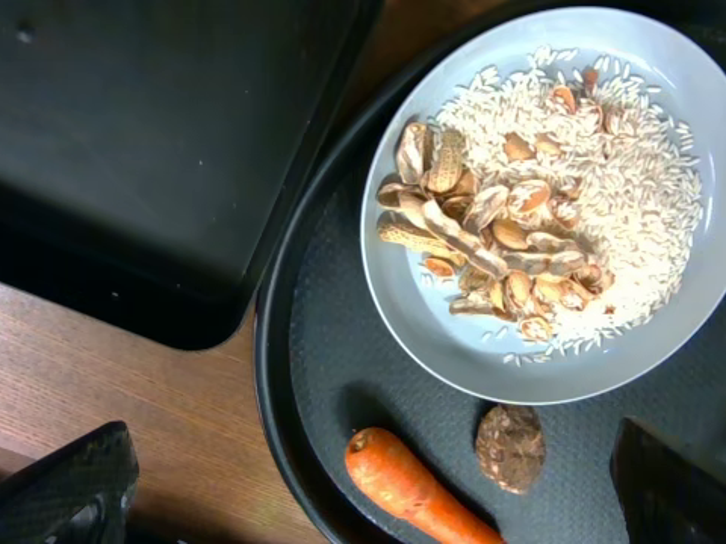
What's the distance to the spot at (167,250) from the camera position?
25 centimeters

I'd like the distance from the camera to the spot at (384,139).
21 centimeters

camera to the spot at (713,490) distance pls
7 centimeters

